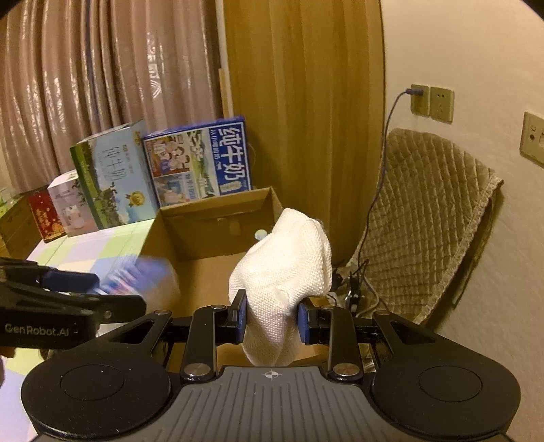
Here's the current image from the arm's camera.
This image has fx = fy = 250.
<question>Need the closer of the surface at (57, 188) and the white cloth at (286, 265) to the camera. Reply in plain English.</question>
<answer>The white cloth at (286, 265), I think.</answer>
<question>Which object lies further away from the lens, the surface at (468, 265) or the surface at (317, 67)? Reply in plain English.</question>
<answer>The surface at (317, 67) is more distant.</answer>
<question>Where along the depth axis is the surface at (370, 286), counting from the camera? A rough figure will do. Reply in plain English.</question>
<answer>It's about 82 cm away.</answer>
